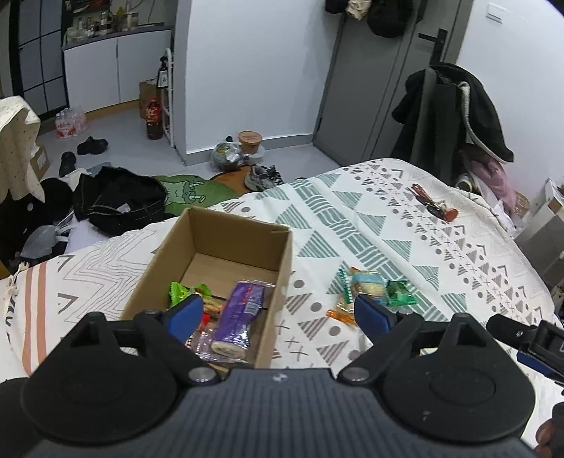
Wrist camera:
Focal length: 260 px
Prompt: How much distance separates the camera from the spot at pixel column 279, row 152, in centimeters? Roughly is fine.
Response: About 159 centimeters

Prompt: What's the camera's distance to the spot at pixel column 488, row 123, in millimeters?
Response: About 592 millimeters

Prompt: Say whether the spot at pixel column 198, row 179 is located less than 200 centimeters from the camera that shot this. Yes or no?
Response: Yes

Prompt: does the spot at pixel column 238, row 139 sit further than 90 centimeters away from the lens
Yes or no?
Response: Yes

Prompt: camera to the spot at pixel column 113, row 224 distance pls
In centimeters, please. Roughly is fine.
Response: About 76 centimeters

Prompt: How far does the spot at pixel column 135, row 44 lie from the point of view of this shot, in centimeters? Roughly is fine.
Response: About 148 centimeters

